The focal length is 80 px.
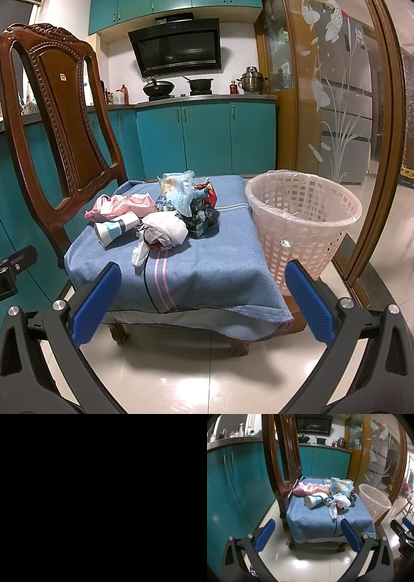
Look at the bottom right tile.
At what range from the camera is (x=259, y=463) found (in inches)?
21.91

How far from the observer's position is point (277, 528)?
68.5 cm

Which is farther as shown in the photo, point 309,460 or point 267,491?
point 309,460

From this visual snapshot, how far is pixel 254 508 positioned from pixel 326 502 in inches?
23.87

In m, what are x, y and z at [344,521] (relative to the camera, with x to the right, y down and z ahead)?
(0.051, 0.034, 0.099)

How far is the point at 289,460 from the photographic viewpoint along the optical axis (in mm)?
326

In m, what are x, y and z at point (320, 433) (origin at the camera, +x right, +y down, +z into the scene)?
(0.343, -1.632, 1.537)

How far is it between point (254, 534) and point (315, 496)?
294mm

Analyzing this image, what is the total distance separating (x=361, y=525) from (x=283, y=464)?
432 mm

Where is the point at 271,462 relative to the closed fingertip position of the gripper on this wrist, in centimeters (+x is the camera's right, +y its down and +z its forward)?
(-10.2, -13.5, 6.6)

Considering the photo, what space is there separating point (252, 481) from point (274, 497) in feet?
1.59

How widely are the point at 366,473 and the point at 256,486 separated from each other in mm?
1412

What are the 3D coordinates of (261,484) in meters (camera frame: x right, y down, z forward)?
(-0.437, -0.121, 0.666)

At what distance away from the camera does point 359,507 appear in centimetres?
33.8

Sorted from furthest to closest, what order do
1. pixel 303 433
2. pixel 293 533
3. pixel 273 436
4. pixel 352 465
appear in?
pixel 303 433 > pixel 352 465 > pixel 293 533 > pixel 273 436

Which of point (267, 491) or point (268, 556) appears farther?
point (267, 491)

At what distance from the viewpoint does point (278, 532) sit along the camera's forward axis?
654 millimetres

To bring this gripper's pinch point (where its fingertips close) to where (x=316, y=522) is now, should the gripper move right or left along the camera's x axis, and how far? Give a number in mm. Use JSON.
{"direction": "right", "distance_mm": 35}

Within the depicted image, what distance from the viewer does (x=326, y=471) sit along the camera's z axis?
1664 millimetres

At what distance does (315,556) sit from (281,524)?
0.44m

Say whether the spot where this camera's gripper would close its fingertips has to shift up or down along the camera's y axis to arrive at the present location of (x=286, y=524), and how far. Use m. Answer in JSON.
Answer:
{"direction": "down", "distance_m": 0.087}

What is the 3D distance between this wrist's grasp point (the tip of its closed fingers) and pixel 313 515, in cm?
17.6

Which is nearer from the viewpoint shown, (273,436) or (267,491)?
(273,436)

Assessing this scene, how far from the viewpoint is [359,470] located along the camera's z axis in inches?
44.78

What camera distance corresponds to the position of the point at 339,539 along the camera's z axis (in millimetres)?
325

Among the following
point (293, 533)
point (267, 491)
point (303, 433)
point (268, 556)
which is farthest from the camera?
point (303, 433)

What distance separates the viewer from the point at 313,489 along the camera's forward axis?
1.224 ft
